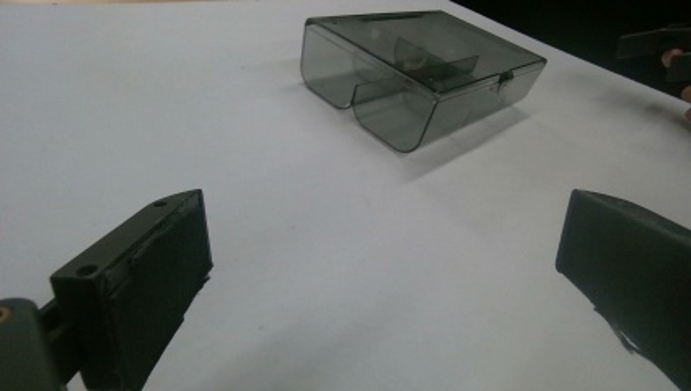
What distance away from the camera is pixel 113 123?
8.01 inches

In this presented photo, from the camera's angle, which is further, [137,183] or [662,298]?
[137,183]

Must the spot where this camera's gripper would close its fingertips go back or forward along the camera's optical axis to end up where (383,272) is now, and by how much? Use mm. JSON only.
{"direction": "forward", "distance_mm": 55}

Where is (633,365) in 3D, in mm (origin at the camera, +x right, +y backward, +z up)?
(130, -158, -77)

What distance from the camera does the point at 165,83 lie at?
0.245 m

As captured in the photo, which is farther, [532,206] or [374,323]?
[532,206]

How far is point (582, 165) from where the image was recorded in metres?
0.289

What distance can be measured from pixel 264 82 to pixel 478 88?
0.159 metres

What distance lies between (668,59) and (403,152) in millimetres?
370

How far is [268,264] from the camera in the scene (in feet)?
0.512

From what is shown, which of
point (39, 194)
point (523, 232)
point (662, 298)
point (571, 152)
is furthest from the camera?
point (571, 152)

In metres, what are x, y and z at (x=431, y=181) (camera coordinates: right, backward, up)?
(0.055, -0.228, 0.009)

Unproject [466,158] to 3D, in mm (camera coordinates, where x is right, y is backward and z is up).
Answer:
(88, -257, 27)

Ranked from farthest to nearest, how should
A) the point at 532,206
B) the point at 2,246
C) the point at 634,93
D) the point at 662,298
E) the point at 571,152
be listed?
the point at 634,93
the point at 571,152
the point at 532,206
the point at 2,246
the point at 662,298

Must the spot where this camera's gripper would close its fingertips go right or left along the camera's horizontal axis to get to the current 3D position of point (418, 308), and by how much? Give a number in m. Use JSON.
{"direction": "right", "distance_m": 0.022}

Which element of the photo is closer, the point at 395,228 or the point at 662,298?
the point at 662,298

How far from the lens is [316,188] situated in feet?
0.657

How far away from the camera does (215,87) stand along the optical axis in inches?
10.08

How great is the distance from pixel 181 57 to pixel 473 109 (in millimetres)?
230

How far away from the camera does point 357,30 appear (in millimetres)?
289

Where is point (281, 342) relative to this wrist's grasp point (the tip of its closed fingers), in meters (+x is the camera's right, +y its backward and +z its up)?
(-0.034, -0.020, -0.053)

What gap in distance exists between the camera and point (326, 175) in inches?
8.27

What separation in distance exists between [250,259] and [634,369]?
0.179 m

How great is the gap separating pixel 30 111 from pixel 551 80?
497 millimetres

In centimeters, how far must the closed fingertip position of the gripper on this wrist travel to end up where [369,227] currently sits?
7.6

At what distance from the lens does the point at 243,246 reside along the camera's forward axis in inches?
6.30

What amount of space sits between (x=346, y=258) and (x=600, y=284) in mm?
105
